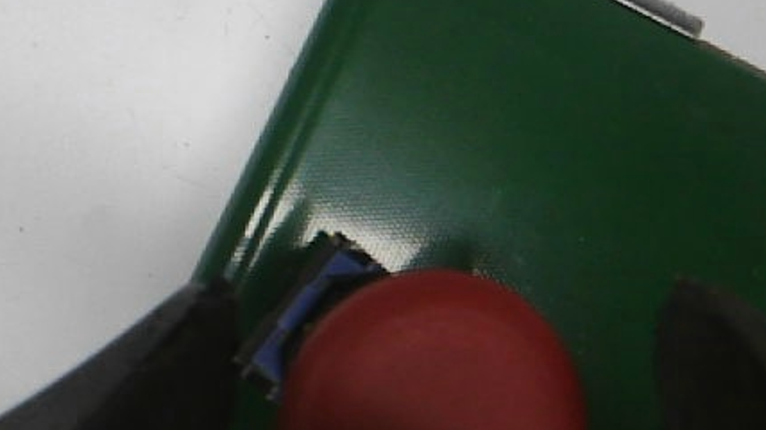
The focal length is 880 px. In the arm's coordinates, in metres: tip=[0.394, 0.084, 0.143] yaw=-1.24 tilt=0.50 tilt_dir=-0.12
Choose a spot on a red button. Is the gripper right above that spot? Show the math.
Red button: pixel (432, 416)
Going straight down, the gripper lands at: (447, 394)
Error right in the image ~ -0.002 m
Error up in the image ~ -0.003 m
Image right, in the arm's axes = (cos(yaw), sin(yaw)) = (cos(-1.24), sin(-1.24)) = (0.325, -0.946)
Image up, in the arm's axes = (-sin(yaw), cos(yaw)) = (0.946, 0.325)
Move = error right * image right + error up * image up = -0.002 * (0.325, -0.946) + (-0.003) * (0.946, 0.325) = (-0.003, 0.001) m
Goal = tip + move = (0.394, 0.084) + (-0.003, 0.001) = (0.391, 0.085) m
Length of the move = sqrt((-0.003)**2 + 0.001**2) = 0.003 m
Lined up (within 0.02 m)? 0.003 < 0.02, so yes
